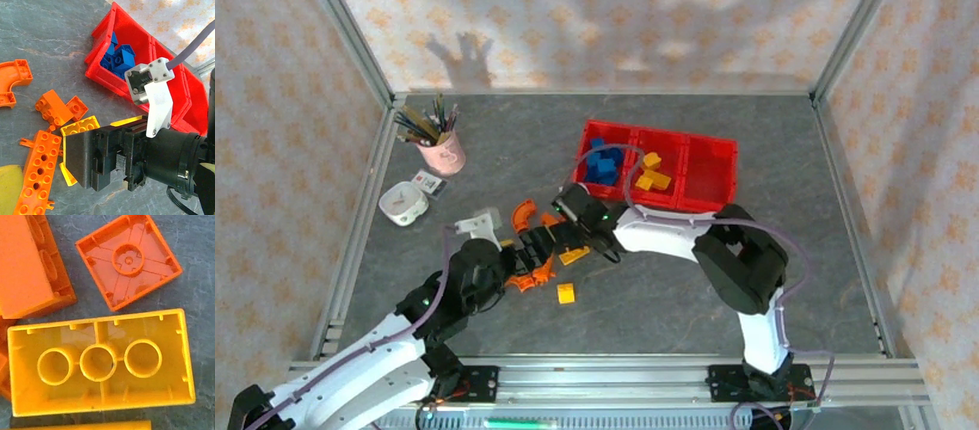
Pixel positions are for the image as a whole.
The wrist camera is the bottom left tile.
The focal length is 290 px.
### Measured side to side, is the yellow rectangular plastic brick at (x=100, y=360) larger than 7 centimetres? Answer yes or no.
No

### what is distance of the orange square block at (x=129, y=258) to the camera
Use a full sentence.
The scene depth at the orange square block at (x=129, y=258) is 11.6 centimetres.

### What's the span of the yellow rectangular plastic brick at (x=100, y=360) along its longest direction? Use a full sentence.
At full length, the yellow rectangular plastic brick at (x=100, y=360) measures close to 6.3 centimetres.

